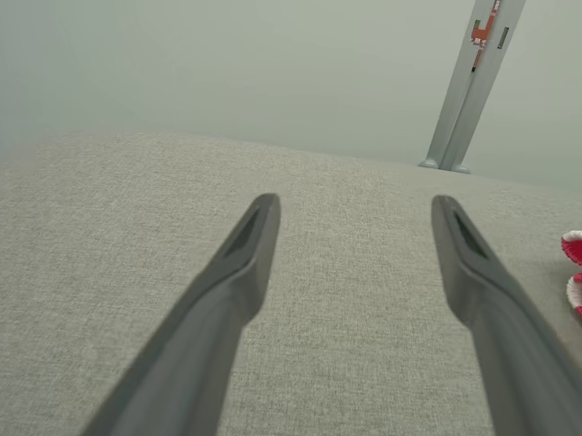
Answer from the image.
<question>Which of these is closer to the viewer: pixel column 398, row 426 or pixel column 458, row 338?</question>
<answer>pixel column 398, row 426</answer>
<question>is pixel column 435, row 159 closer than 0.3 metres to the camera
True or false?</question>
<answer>false</answer>
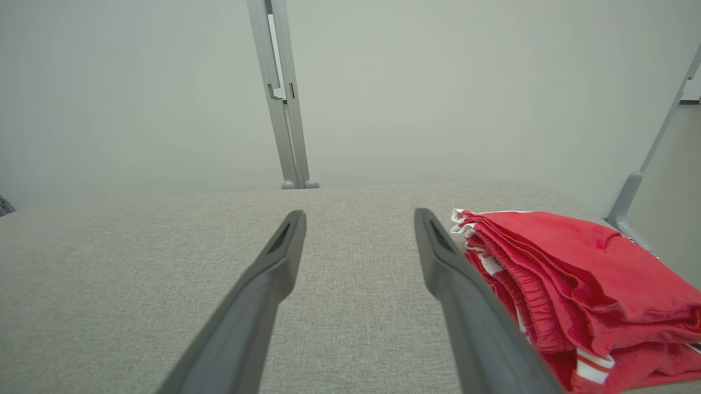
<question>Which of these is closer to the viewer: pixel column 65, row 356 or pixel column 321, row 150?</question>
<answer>pixel column 65, row 356</answer>
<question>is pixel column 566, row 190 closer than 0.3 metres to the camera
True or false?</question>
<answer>false</answer>
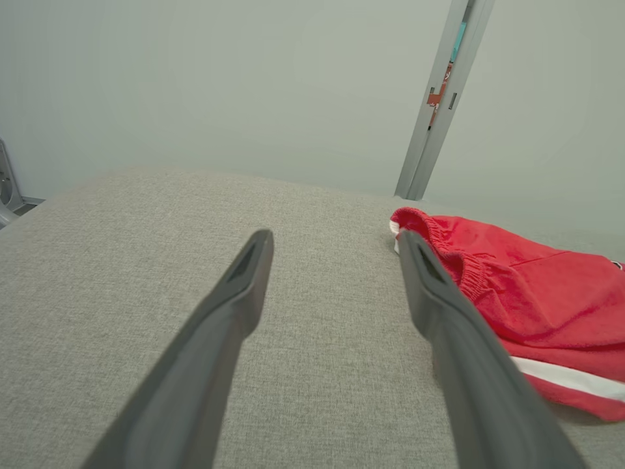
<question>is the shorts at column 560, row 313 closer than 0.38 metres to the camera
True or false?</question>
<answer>true</answer>
